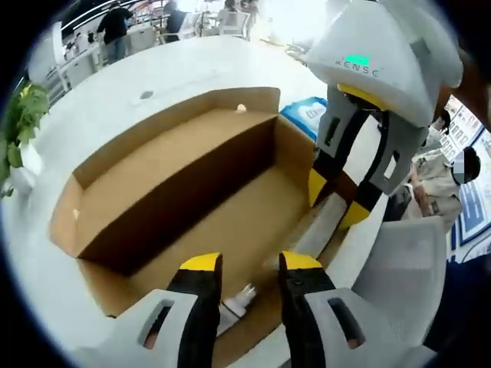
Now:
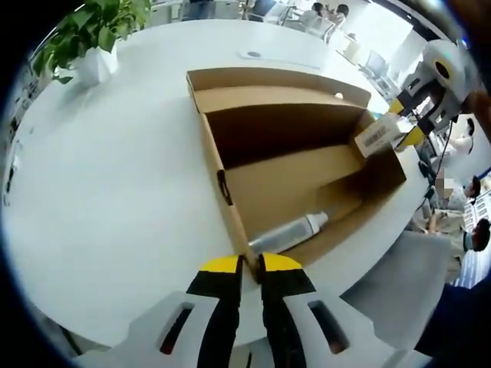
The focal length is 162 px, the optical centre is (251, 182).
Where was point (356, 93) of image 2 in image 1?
[259, 97]
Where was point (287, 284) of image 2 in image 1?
on the gripper
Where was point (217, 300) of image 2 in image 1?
on the gripper
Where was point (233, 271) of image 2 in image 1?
on the gripper
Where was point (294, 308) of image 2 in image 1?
on the gripper
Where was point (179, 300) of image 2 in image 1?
on the gripper
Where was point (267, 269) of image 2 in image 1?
on the gripper
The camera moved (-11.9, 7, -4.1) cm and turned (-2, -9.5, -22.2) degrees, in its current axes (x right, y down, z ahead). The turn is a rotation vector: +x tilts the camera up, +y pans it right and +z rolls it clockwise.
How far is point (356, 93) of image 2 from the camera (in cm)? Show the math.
In image 1: (259, 97)
Lens distortion: too large to triangulate
Depth ~ 24.1 cm
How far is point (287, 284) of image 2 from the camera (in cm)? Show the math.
In image 1: it moves with the camera, so can't triangulate
Depth ~ 6.9 cm
